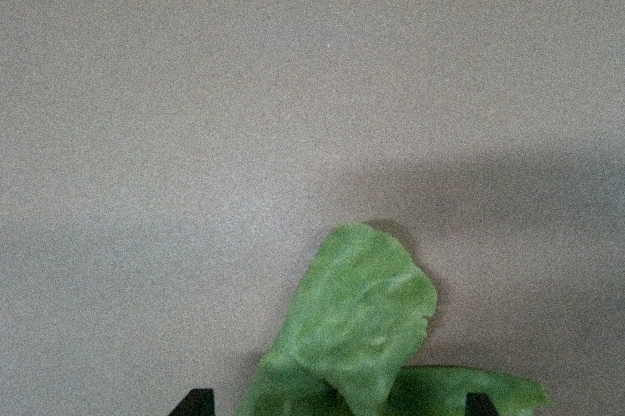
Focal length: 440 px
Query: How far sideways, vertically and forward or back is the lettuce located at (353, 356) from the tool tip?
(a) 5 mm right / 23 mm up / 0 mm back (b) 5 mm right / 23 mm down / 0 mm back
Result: (a)
